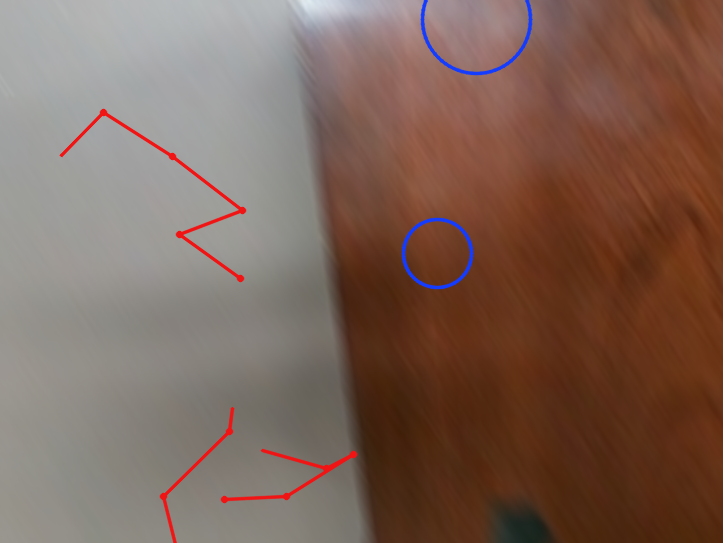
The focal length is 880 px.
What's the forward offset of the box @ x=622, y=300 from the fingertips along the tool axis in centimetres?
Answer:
22.4
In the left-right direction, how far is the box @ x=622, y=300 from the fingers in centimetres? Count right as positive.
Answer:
+15.7
